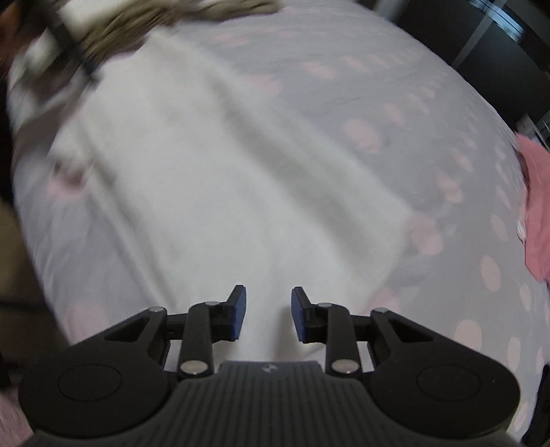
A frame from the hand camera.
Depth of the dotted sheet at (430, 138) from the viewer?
404 mm
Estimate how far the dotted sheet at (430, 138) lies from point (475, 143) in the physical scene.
246 mm
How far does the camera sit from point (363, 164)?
315 mm
